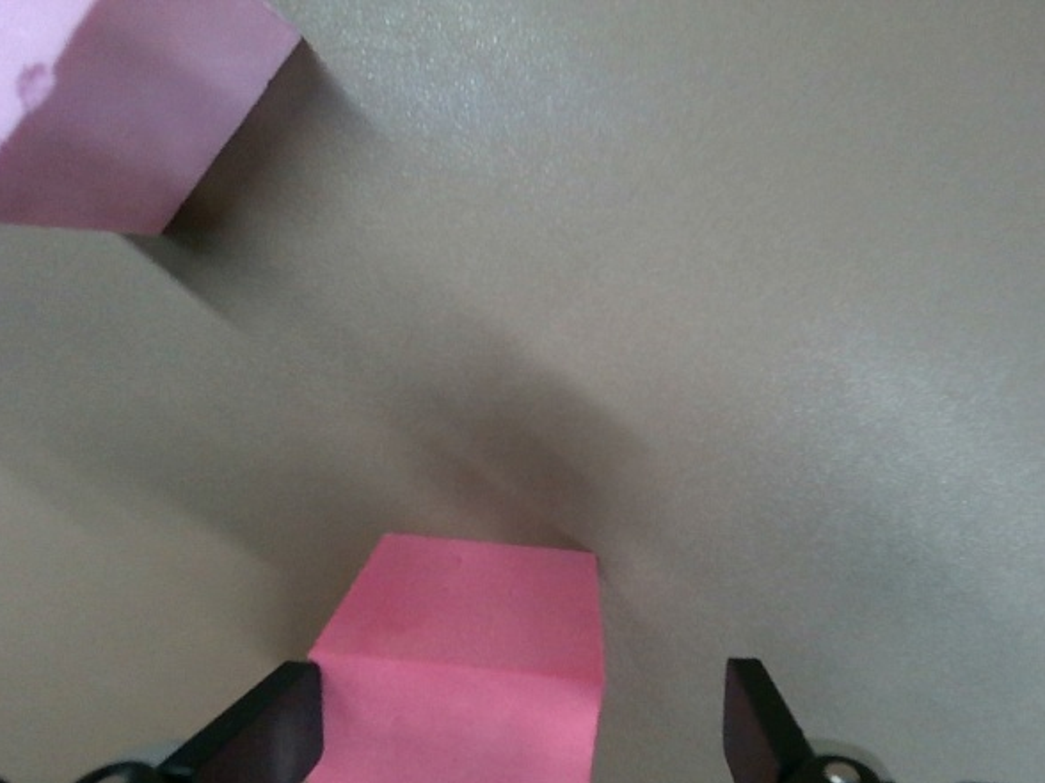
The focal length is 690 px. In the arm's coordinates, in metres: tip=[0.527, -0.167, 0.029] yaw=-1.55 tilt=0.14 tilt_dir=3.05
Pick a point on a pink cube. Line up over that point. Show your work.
Pink cube: pixel (119, 107)
Going straight down, the gripper lands at: (523, 693)
Offset right in the picture ~ -0.072 m
Offset up in the picture ~ 0.131 m
Picture right, in the arm's axes = (cos(yaw), sin(yaw)) = (cos(-1.55), sin(-1.55)) = (0.021, -1.000)
Picture up, in the arm's axes = (-sin(yaw), cos(yaw)) = (1.000, 0.021)
Move = offset right * picture right + offset up * picture up = -0.072 * (0.021, -1.000) + 0.131 * (1.000, 0.021) = (0.129, 0.075) m
New position = tip + move = (0.527, -0.167) + (0.129, 0.075) = (0.656, -0.092) m
Distance to move = sqrt(0.129**2 + 0.075**2) = 0.149 m
Lined up already (within 0.02 m)? 0.149 >= 0.02, so no
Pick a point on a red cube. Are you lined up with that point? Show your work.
Red cube: pixel (466, 693)
Going straight down, the gripper lands at: (523, 693)
Offset right in the picture ~ -0.009 m
Offset up in the picture ~ 0.017 m
Picture right, in the arm's axes = (cos(yaw), sin(yaw)) = (cos(-1.55), sin(-1.55)) = (0.021, -1.000)
Picture up, in the arm's axes = (-sin(yaw), cos(yaw)) = (1.000, 0.021)
Move = offset right * picture right + offset up * picture up = -0.009 * (0.021, -1.000) + 0.017 * (1.000, 0.021) = (0.017, 0.009) m
New position = tip + move = (0.527, -0.167) + (0.017, 0.009) = (0.544, -0.158) m
Distance to move = sqrt(0.017**2 + 0.009**2) = 0.019 m
Lined up (within 0.02 m)? 0.019 < 0.02, so yes
